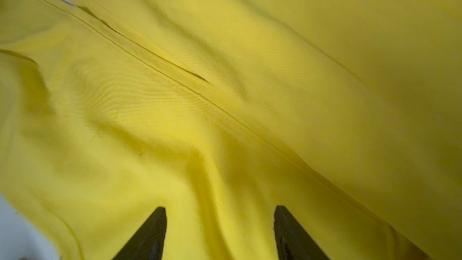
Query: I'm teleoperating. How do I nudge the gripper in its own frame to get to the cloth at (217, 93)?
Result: 0.1 centimeters left, then 3.5 centimeters up, then 8.8 centimeters forward.
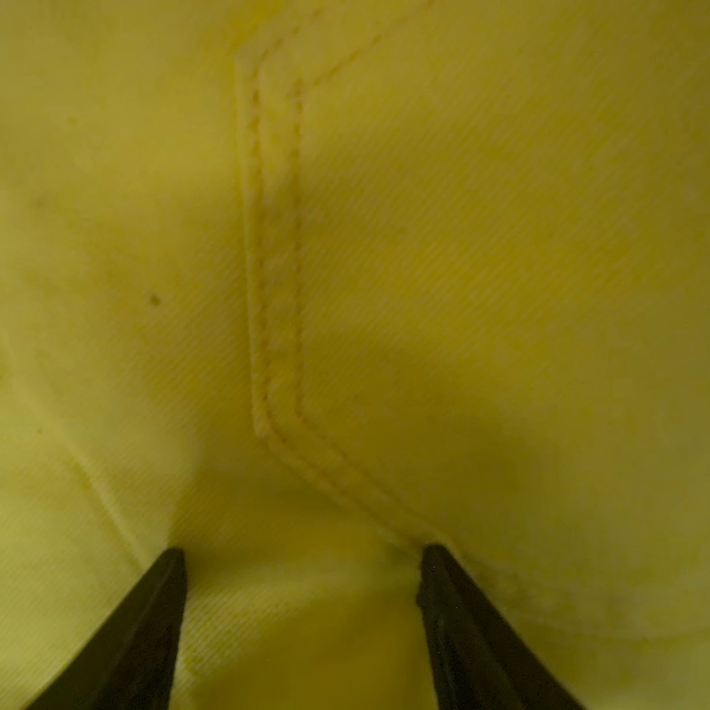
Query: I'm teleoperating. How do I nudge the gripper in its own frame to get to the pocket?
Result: 5.3 centimeters right, then 6.7 centimeters up, then 2.0 centimeters forward.
